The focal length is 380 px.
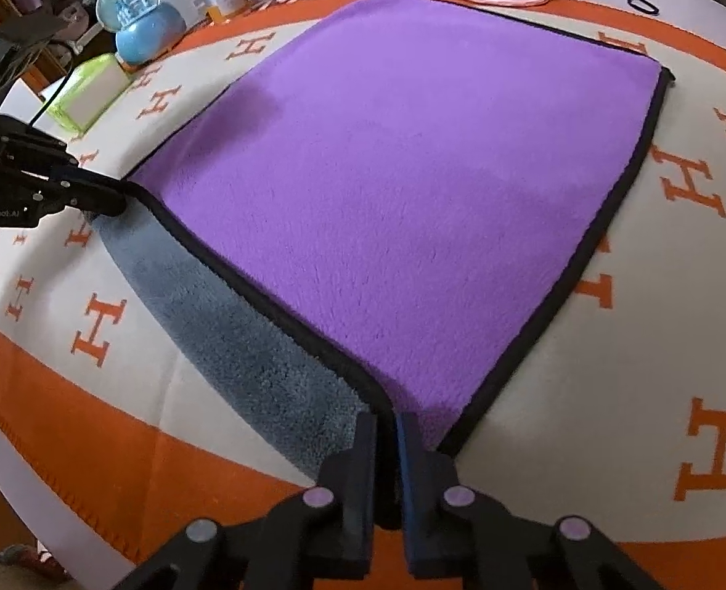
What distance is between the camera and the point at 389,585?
0.363 ft

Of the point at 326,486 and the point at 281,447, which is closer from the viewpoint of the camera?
the point at 326,486

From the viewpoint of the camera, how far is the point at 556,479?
0.11 meters

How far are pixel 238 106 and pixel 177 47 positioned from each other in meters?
0.28

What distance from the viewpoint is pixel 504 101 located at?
0.619ft

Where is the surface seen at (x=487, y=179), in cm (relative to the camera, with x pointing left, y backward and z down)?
(-5.9, -16.9, -5.7)

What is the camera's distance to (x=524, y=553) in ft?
0.18

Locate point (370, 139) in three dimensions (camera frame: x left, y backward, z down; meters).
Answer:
(-0.003, -0.197, -0.086)

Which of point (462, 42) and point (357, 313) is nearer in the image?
point (357, 313)

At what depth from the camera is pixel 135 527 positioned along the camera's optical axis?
14.1 cm

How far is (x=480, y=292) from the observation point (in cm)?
14.8

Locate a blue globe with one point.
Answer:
(134,12)

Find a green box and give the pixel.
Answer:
(87, 91)

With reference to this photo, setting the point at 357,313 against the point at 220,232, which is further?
the point at 220,232

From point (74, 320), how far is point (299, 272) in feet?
0.60

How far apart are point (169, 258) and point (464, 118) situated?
18.1cm

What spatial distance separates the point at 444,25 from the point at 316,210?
197 millimetres

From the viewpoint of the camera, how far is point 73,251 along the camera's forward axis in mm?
242

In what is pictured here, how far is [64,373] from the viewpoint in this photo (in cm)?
19.3
